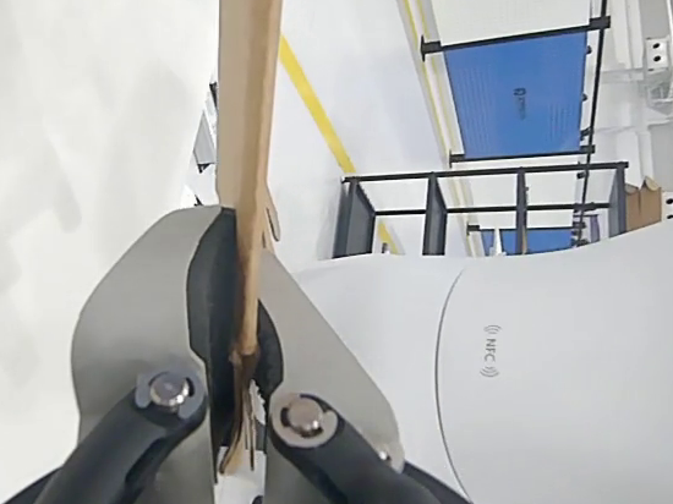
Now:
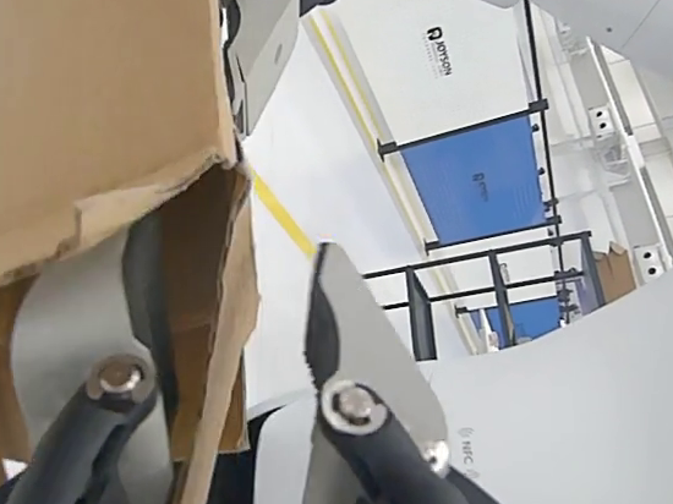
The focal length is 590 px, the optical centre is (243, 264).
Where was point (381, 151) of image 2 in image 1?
[423, 49]
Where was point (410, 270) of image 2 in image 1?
[433, 177]
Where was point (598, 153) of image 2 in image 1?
[646, 88]
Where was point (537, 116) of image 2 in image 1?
[596, 35]
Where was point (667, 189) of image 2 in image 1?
out of view
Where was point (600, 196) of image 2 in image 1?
[637, 133]
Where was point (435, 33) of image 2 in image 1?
out of view
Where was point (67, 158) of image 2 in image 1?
moved
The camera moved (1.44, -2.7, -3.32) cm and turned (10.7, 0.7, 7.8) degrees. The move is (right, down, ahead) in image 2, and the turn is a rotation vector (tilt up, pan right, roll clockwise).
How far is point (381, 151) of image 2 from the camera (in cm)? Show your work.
Match in image 1: (423, 49)
Lens distortion: small
With the camera's turn undone = (423, 49) rotated by (-10.7, -0.7, -7.8) degrees = (384, 147)
Parallax in y = 147 − 151 = -4 px, too small to triangulate
Estimated depth ≈ 395.0 cm
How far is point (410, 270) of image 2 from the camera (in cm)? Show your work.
Match in image 1: (433, 177)
Lens distortion: small
With the camera's turn undone = (433, 177) rotated by (-10.7, -0.7, -7.8) degrees = (417, 264)
Parallax in x = 417 − 410 = 7 px, too small to triangulate
Estimated depth ≈ 256.4 cm
